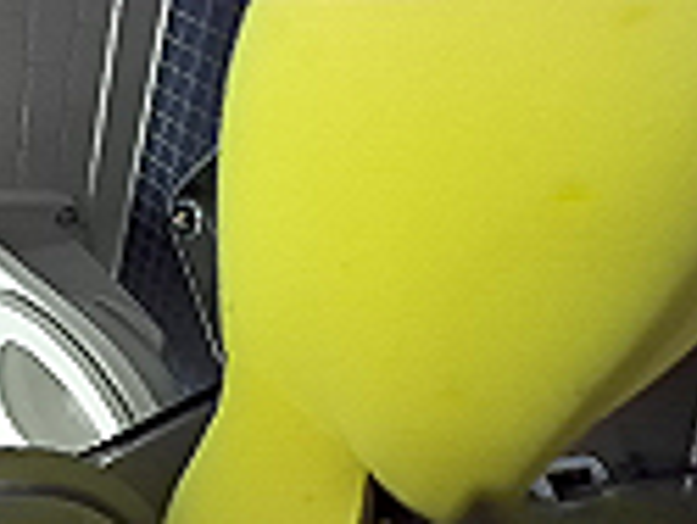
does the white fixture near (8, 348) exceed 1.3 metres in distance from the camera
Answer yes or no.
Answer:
No
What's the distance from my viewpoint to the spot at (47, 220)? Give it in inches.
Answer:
39.1 inches
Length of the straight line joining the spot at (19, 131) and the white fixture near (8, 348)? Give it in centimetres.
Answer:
40.4 centimetres
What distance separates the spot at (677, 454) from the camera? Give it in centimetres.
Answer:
39.2 centimetres
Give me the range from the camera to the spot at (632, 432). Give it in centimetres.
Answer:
40.2 centimetres
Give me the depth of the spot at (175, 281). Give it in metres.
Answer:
1.175 metres
